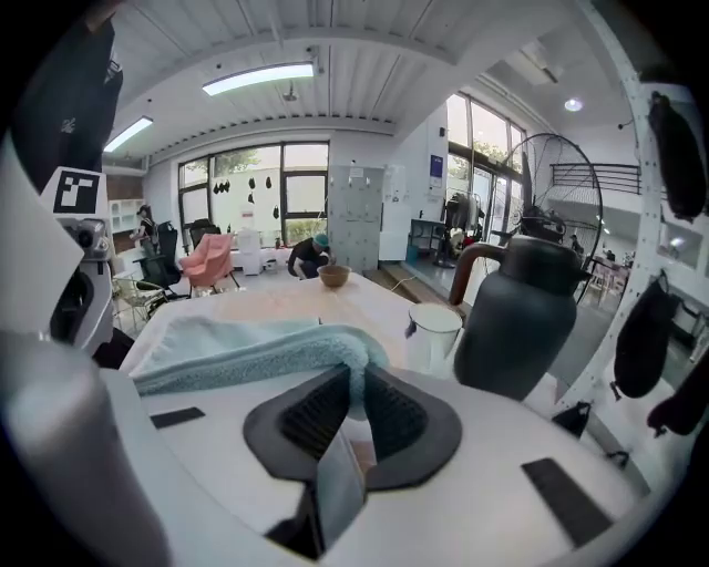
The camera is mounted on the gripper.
Tell which is farther away: pixel (367, 194) or pixel (306, 181). pixel (306, 181)
Any idea how far pixel (391, 225) is from pixel (494, 202)? I need it in m. Just the number. 3.54
Is pixel (387, 230) nearer the camera than pixel (494, 202), or is it the reverse? pixel (387, 230)
How far off is pixel (306, 181) from pixel (278, 300)? I need it in m. Just the number. 3.40
Give me the range from the camera to pixel (330, 174). I need it in m. Just the number. 2.41
In this image, which is closer: pixel (391, 225) or pixel (278, 300)? pixel (278, 300)
